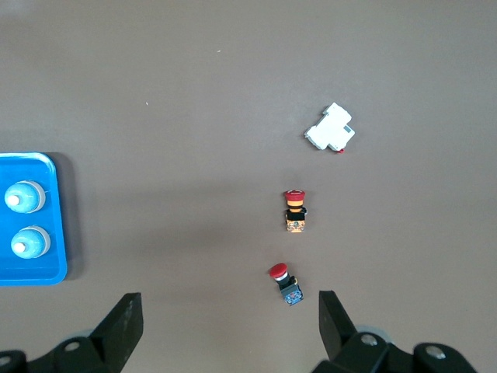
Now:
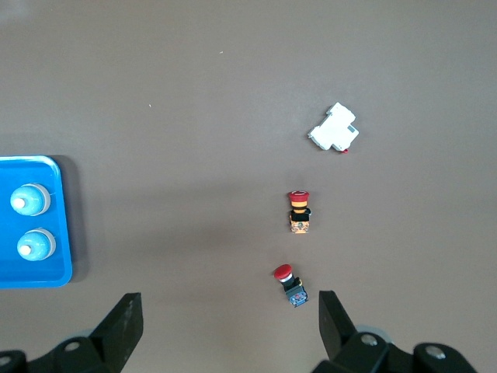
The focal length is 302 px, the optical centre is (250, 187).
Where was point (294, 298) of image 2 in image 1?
[289, 296]
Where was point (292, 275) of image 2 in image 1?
[287, 274]
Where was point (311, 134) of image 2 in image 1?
[307, 134]
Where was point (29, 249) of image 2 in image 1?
[24, 247]
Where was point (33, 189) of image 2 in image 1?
[28, 187]
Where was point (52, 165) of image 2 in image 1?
[47, 162]
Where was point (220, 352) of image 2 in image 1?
[215, 350]
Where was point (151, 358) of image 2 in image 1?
[145, 356]
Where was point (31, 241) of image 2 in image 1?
[25, 238]
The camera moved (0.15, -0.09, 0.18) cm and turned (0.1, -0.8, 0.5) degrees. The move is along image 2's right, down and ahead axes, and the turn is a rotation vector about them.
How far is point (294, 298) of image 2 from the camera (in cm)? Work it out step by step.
In image 1: (289, 296)
Lens distortion: small
Corrected for the turn = (289, 296) rotated by (-0.1, 0.8, -0.5) degrees = (294, 296)
Shift in y = 296 - 298 = -2 px, too small to triangulate
Depth ~ 58.8 cm
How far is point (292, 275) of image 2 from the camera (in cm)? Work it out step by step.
In image 1: (287, 274)
Lens distortion: small
Corrected for the turn = (287, 274) rotated by (-0.1, 0.8, -0.5) degrees = (292, 274)
Shift in y = 274 - 275 = -1 px, too small to triangulate
Depth ~ 58.3 cm
